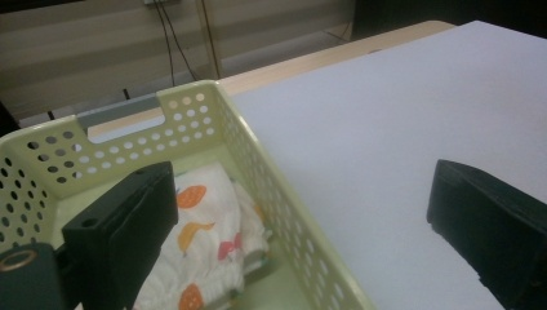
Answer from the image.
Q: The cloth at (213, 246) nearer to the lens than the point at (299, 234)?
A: No
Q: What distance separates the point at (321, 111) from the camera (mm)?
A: 394 millimetres or so.
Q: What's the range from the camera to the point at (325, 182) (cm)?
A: Looks like 29.7 centimetres.
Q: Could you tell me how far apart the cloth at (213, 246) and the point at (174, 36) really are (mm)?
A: About 1273 millimetres.
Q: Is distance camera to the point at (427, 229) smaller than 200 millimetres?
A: No
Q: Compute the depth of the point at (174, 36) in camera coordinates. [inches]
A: 49.7 inches or so.
